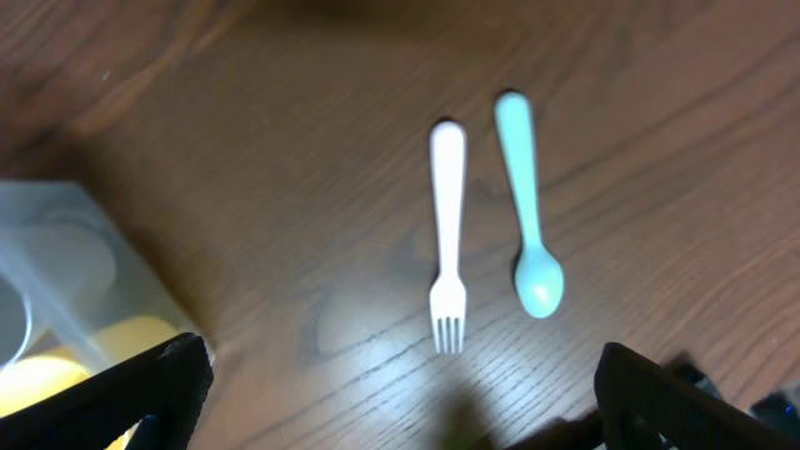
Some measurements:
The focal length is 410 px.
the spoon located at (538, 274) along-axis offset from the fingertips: 0.170 meters
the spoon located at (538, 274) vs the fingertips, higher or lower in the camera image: higher
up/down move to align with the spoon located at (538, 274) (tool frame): 0.078 meters down
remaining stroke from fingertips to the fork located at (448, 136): 0.196 meters
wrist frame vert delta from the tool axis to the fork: 0.012 meters up
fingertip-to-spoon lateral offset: 0.097 meters right
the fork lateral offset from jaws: 0.033 meters right
